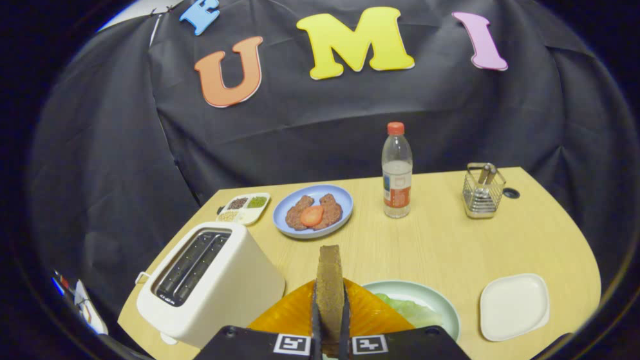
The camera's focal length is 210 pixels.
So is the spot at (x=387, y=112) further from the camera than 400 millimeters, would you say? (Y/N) Y
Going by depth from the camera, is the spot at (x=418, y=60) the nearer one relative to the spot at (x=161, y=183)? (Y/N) Y
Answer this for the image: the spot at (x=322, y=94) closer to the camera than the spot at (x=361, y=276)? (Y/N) N
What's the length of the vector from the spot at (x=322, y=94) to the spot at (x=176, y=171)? 779 millimeters
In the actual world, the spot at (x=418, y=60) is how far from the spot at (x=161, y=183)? 1192 millimeters
